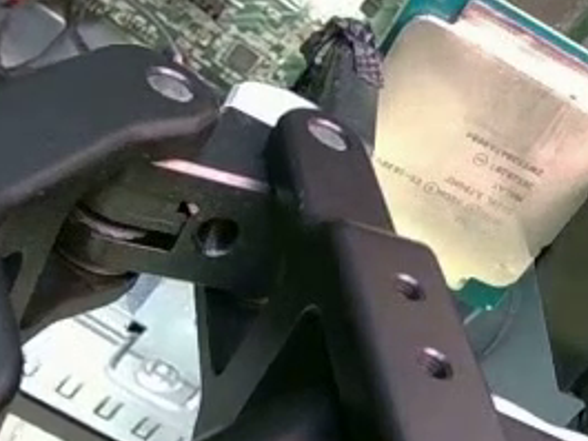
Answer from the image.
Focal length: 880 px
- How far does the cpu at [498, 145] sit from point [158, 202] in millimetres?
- Roughly 64 millimeters.
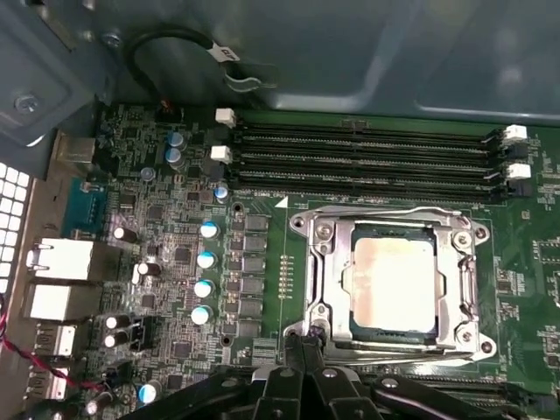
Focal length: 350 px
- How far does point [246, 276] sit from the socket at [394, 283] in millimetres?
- Roughly 72 millimeters.
